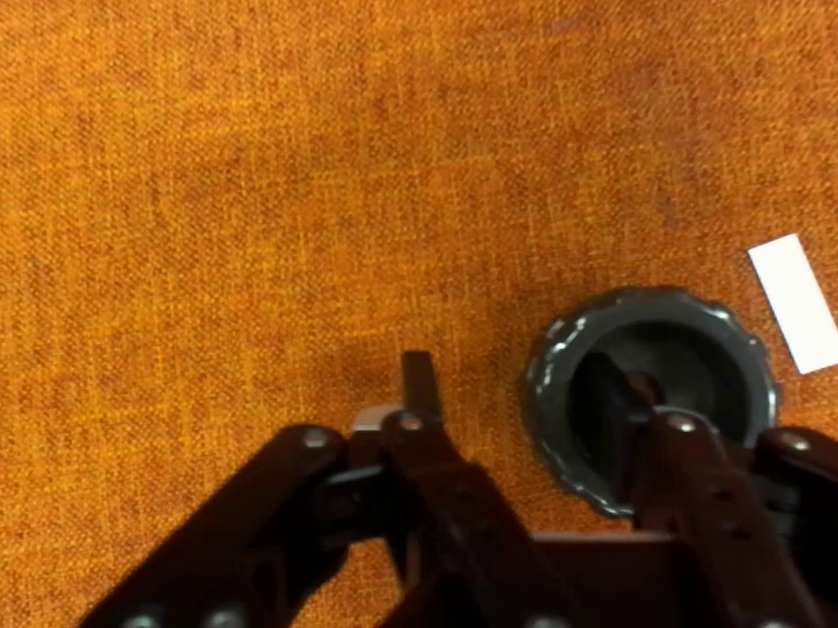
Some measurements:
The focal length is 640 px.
The real width of the white strip is roughly 0.014 m.
The longest measurement of the white strip is around 0.037 m.
Measured from the camera, the white strip is 0.172 m away.
